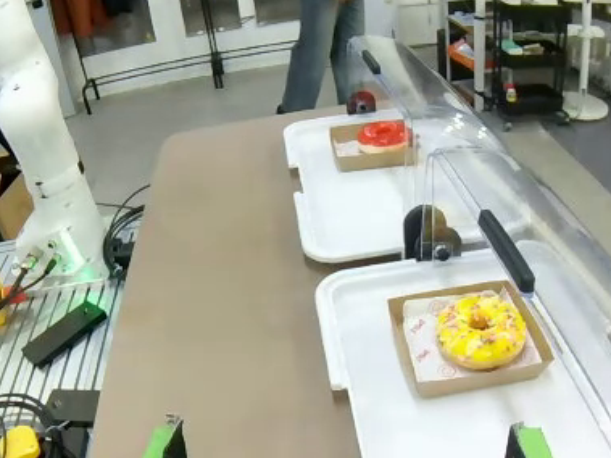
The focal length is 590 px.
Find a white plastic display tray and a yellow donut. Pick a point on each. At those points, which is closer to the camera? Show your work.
White plastic display tray: at (349, 212), depth ≈ 83.8 cm
Yellow donut: at (482, 333), depth ≈ 57.4 cm
Depths: 57.4 < 83.8
Closer to the camera: yellow donut
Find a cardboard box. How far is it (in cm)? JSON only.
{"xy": [503, 376], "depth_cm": 54.8}
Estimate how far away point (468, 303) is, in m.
0.61
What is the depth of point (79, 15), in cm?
335.0
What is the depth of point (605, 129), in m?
2.93
